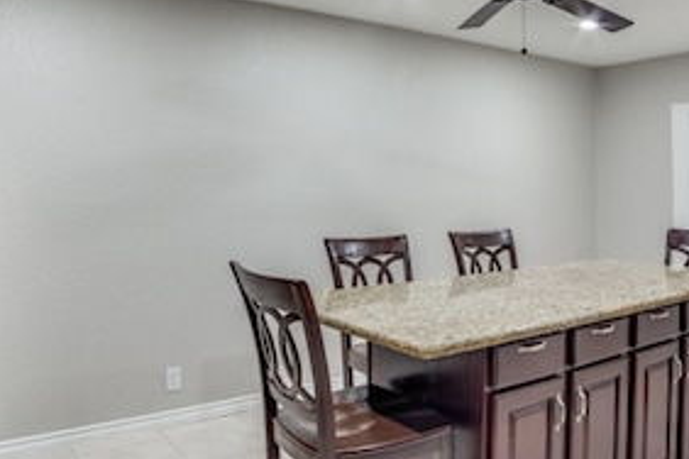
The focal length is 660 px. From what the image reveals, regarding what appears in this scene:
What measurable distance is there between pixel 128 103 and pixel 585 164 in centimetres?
399

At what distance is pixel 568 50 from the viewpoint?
503 cm

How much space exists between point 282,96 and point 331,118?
371 millimetres

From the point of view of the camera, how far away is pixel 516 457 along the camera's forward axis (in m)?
2.12

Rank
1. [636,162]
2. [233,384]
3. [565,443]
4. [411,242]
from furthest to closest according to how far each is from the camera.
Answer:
[636,162]
[411,242]
[233,384]
[565,443]

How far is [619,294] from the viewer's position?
2.48 m

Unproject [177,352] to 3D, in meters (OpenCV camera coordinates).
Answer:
(-0.90, 0.66, 3.75)

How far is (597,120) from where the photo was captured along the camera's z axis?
5.81 metres

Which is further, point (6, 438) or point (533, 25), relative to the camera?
point (533, 25)

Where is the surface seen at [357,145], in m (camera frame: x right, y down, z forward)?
(0.10, -0.57, 4.34)

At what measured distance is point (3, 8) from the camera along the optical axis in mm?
3208

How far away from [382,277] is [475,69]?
7.15 feet

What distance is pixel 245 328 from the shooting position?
3955 mm

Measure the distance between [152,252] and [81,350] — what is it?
590 millimetres

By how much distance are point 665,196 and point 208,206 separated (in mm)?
3724

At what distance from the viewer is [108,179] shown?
351cm

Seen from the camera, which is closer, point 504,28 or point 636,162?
point 504,28

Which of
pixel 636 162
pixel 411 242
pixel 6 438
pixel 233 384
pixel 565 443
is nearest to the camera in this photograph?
pixel 565 443

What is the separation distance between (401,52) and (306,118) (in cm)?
93

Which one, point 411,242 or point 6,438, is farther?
point 411,242

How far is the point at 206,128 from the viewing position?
377 cm

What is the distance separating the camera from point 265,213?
4.00 metres

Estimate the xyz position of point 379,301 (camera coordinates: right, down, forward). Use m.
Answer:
(0.14, 0.26, 2.50)
